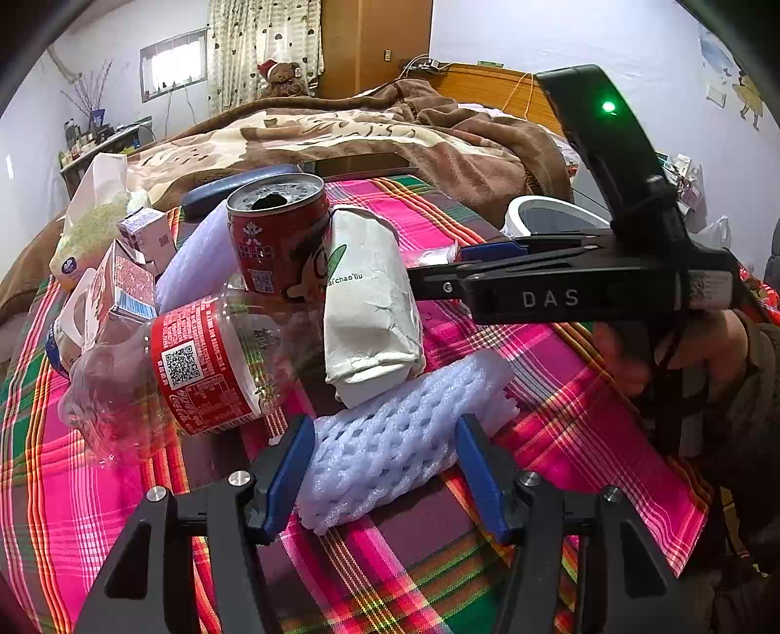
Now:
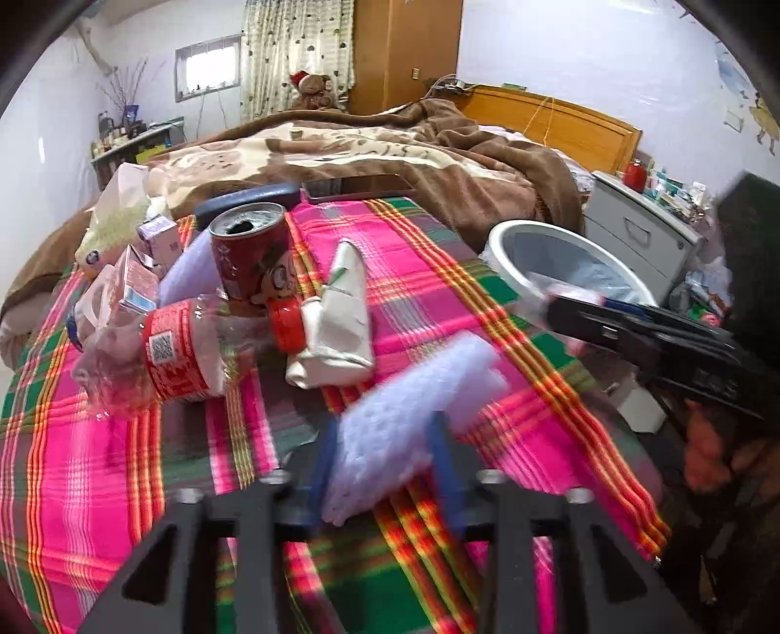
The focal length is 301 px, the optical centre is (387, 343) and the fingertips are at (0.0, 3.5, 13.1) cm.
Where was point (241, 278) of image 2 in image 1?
[275, 265]
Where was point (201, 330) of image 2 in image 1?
[235, 335]
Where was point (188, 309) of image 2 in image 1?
[213, 310]
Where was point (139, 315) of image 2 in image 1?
[140, 325]
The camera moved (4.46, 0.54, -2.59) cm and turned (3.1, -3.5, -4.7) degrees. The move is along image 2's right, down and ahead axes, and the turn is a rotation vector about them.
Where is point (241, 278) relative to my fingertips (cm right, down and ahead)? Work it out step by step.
Match in image 1: (275, 265)
Lens distortion: too large to triangulate
Depth by eye ≈ 15.6 cm
Right of the camera ≈ -8.5 cm
Down from the camera ≈ -3.8 cm
Offset = (right, down, depth) - fingertips = (-8.5, -3.8, 15.6) - (0.0, 3.5, 13.1) = (-8.5, -7.3, 2.5) cm
If I closed now, would that point be between the fingertips? no
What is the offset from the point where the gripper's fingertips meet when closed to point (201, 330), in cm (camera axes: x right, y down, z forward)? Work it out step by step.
Match in image 1: (235, 335)
Lens distortion: too large to triangulate
Depth by eye ≈ 13.4 cm
Right of the camera ≈ -9.7 cm
Down from the camera ≈ -0.6 cm
Offset = (right, down, depth) - fingertips = (-9.7, -0.6, 13.4) - (0.0, 3.5, 13.1) = (-9.7, -4.1, 0.3) cm
If I closed now, would that point be between the fingertips? no
